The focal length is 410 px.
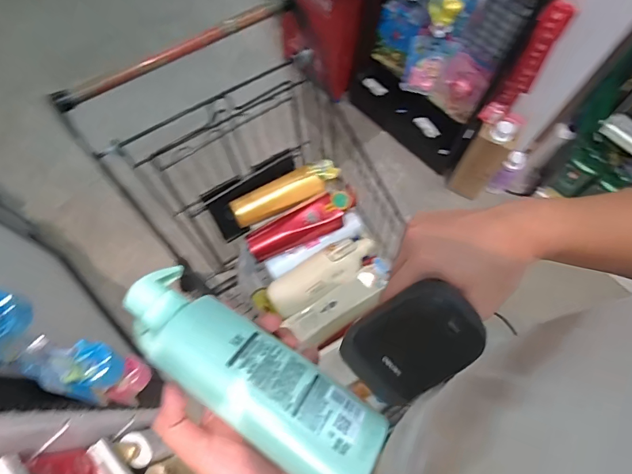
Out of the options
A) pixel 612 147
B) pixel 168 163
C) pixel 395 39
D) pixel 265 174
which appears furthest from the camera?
pixel 395 39

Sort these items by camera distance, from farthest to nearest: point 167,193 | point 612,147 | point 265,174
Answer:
point 612,147 → point 265,174 → point 167,193

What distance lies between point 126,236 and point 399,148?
1122 millimetres

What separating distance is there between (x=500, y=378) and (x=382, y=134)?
1.423 m

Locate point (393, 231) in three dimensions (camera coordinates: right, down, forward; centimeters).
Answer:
(14.9, -1.0, 78.4)

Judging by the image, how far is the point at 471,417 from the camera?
1.092 feet

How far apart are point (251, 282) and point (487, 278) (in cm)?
73.7

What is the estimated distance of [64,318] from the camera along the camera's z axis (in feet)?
3.807

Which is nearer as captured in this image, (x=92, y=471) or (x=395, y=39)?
(x=92, y=471)

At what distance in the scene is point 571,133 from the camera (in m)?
1.479

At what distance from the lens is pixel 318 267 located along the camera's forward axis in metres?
0.833

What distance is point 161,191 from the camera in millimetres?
787

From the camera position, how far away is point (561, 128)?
1471 mm

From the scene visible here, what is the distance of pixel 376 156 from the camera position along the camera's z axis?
159.6 centimetres

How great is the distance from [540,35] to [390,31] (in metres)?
0.550

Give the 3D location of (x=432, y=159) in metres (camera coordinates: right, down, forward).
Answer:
(0.461, -0.306, 1.621)

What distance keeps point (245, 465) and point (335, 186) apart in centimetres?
69.6

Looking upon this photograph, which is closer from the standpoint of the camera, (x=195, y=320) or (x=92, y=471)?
(x=195, y=320)

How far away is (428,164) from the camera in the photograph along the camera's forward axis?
164.8cm

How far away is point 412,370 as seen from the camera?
0.292 metres

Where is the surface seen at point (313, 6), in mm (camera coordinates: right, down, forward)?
(-9, -842, 1499)

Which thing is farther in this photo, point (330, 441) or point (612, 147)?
point (612, 147)

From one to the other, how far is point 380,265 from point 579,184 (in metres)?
0.926
